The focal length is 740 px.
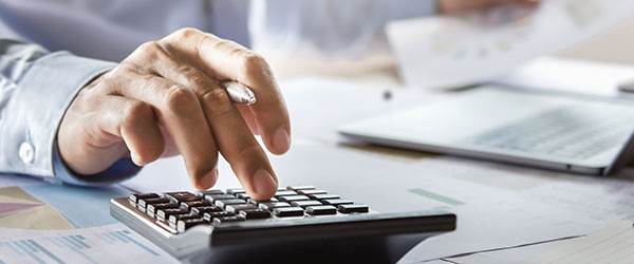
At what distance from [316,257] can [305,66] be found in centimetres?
92

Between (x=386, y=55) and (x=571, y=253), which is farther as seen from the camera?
(x=386, y=55)

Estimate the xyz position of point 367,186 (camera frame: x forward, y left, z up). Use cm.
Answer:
(61, -4, -5)

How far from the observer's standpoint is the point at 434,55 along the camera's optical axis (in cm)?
110

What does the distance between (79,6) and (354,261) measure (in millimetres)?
603

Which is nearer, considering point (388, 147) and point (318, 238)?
point (318, 238)

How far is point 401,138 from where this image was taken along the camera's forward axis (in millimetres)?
749

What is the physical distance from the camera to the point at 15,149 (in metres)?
0.64

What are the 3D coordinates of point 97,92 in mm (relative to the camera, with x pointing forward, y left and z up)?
(568, 169, 30)

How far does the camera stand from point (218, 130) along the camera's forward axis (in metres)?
0.49

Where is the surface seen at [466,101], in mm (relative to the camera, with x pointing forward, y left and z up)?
(927, -188, 38)

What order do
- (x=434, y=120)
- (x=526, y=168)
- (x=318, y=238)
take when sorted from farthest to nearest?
(x=434, y=120) > (x=526, y=168) > (x=318, y=238)

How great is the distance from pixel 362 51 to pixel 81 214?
85 centimetres

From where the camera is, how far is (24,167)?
0.63 m

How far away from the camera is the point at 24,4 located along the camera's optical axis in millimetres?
795

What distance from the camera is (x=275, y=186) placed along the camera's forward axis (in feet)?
1.50

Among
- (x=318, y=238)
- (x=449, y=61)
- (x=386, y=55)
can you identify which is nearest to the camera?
(x=318, y=238)

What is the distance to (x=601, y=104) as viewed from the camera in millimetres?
912

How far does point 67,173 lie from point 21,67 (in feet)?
0.49

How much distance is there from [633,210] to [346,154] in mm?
277

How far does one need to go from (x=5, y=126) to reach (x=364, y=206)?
392 millimetres

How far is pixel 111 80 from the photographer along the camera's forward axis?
558mm

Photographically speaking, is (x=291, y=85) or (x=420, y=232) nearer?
(x=420, y=232)
